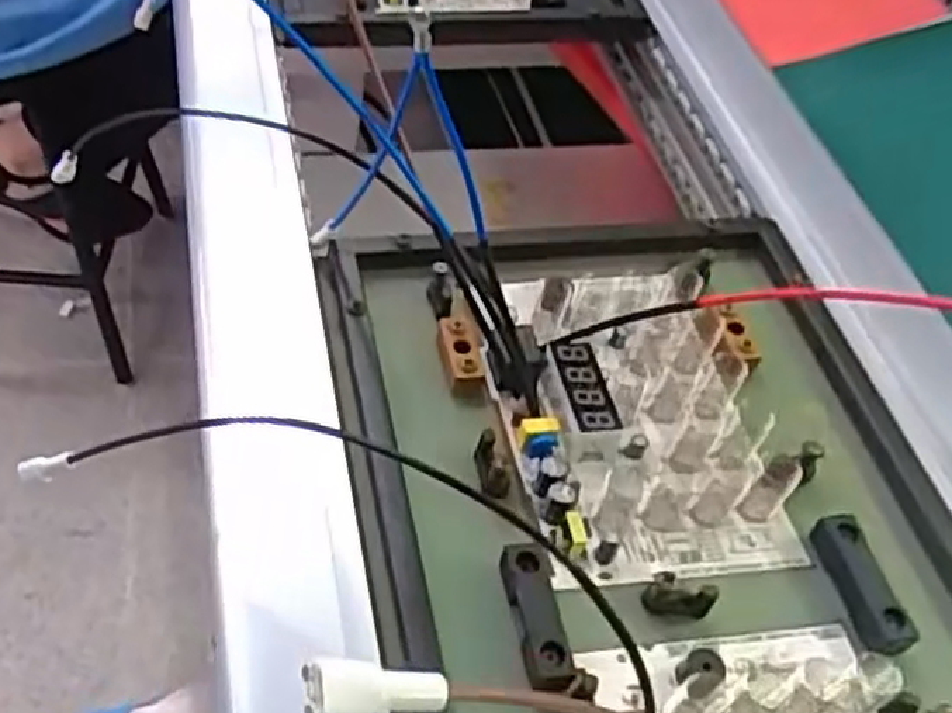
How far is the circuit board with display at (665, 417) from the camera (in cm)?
37.0
